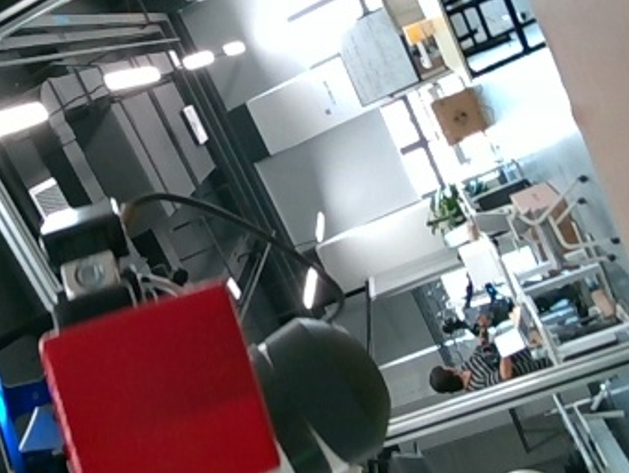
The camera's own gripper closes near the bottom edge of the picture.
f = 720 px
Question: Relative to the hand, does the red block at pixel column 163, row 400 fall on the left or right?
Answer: left

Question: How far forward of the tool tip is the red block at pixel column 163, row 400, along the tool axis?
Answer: 74 millimetres

